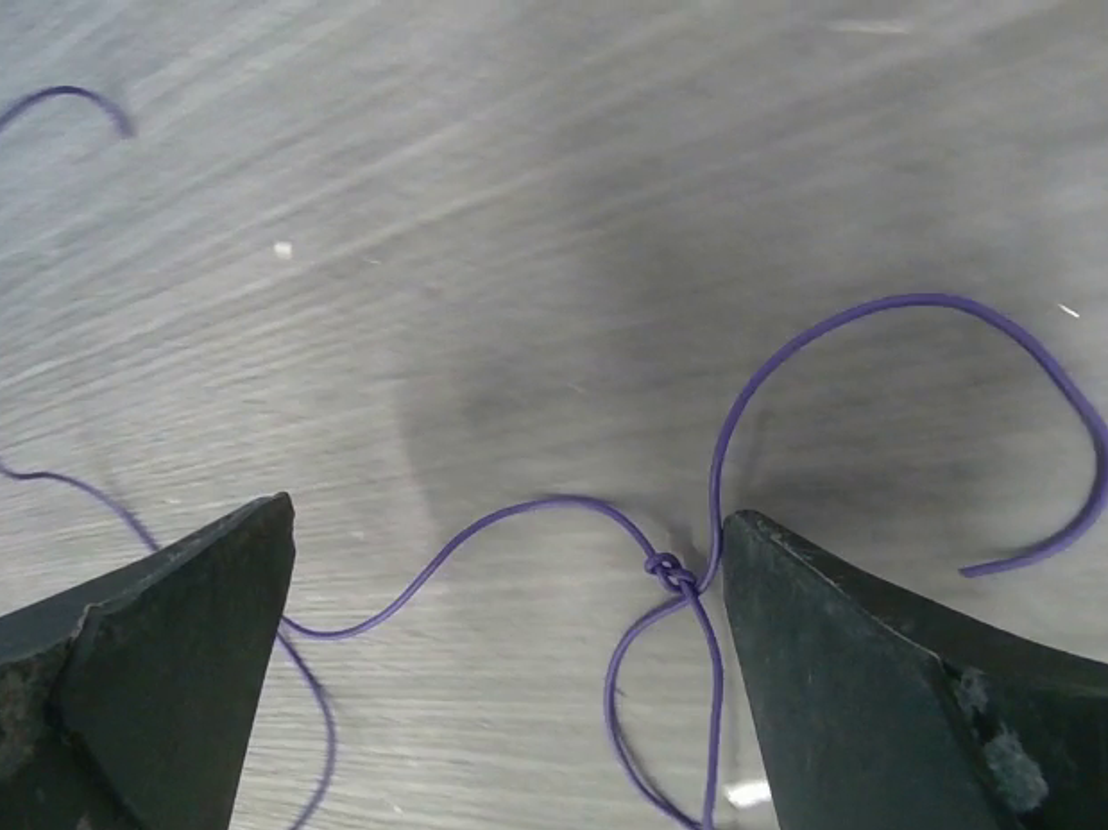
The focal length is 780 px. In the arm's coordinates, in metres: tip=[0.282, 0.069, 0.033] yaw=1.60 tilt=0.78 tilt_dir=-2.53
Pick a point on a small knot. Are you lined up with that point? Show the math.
Small knot: at (663, 567)
Spot straight below the gripper: (554, 486)
Gap right in the picture ≈ 0.026 m
Gap up in the picture ≈ -0.013 m
Picture right, in the arm's axes = (cos(yaw), sin(yaw)) = (cos(1.60), sin(1.60)) = (-0.029, 1.000)
Picture up, in the arm's axes = (-sin(yaw), cos(yaw)) = (-1.000, -0.029)
Move = gap right * picture right + gap up * picture up = 0.026 * (-0.029, 1.000) + (-0.013) * (-1.000, -0.029) = (0.012, 0.026) m
New position = tip + move = (0.282, 0.069) + (0.012, 0.026) = (0.294, 0.095) m
Length of the move = sqrt(0.012^2 + 0.026^2) = 0.029 m
Lined up (within 0.02 m)? 0.029 >= 0.02, so no
